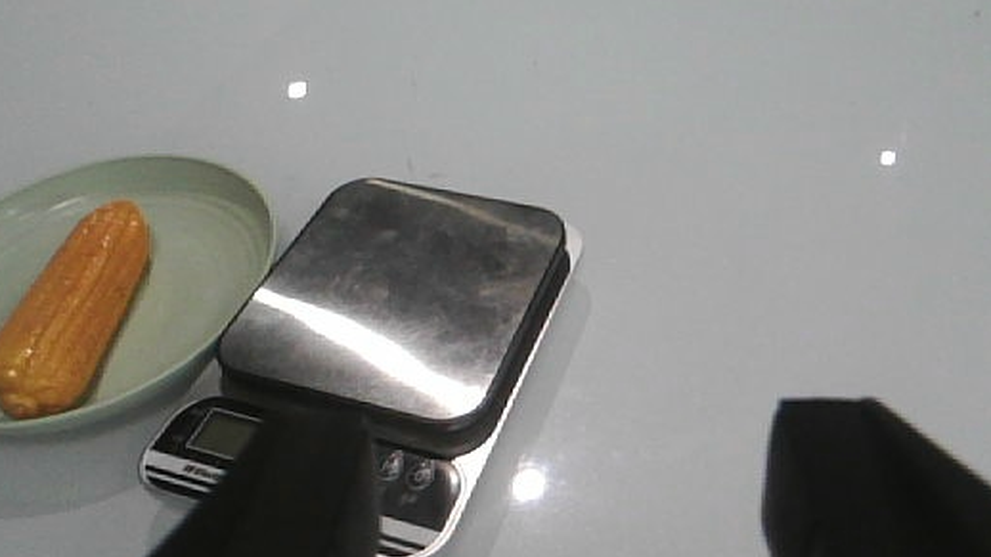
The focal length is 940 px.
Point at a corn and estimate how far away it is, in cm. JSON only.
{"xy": [46, 355], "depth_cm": 43.9}
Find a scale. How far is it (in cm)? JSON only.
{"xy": [408, 305], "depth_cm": 44.7}
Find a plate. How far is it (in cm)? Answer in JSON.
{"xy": [207, 215], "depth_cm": 55.4}
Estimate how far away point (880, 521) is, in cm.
9.1
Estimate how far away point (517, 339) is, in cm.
43.1
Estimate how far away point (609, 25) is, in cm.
70.1
